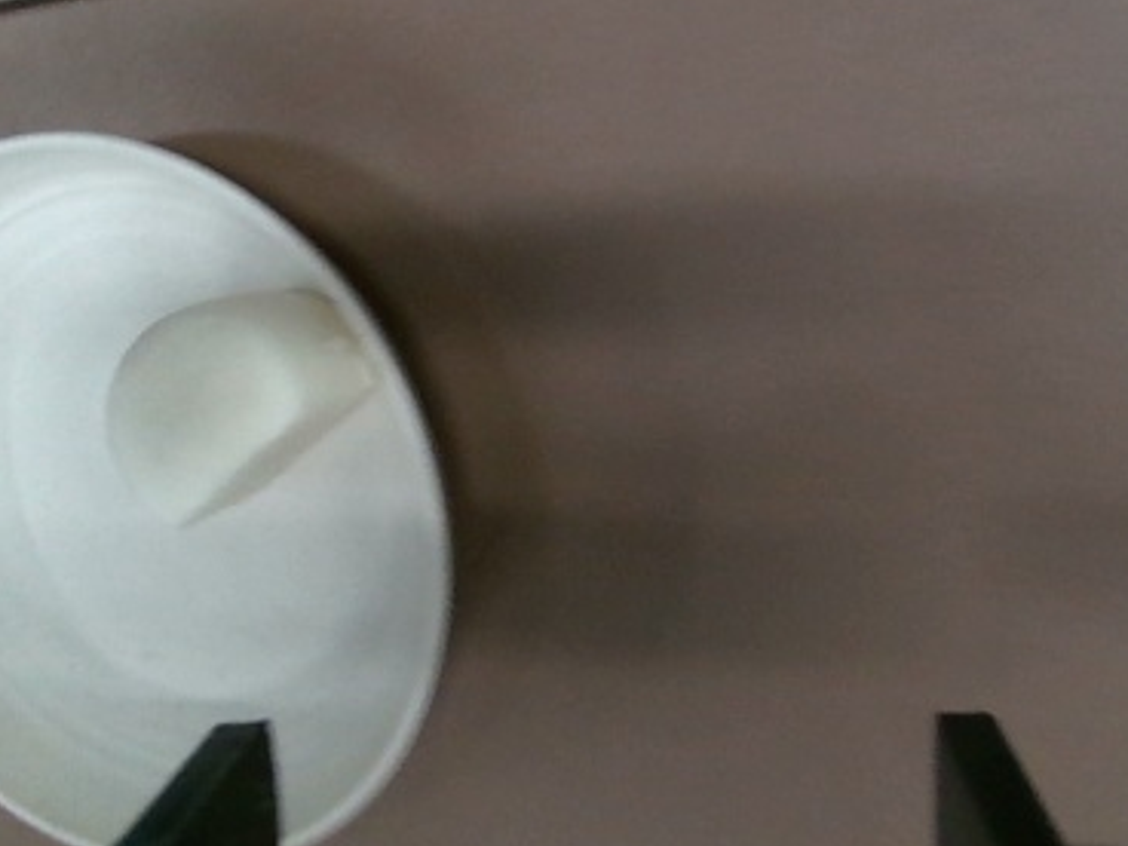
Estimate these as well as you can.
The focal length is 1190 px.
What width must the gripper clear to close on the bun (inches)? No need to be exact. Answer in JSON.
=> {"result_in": 2}
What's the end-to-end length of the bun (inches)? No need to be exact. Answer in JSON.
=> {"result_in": 3}
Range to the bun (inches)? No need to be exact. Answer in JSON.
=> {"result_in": 12}
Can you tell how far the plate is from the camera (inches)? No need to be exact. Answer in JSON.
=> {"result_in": 13}
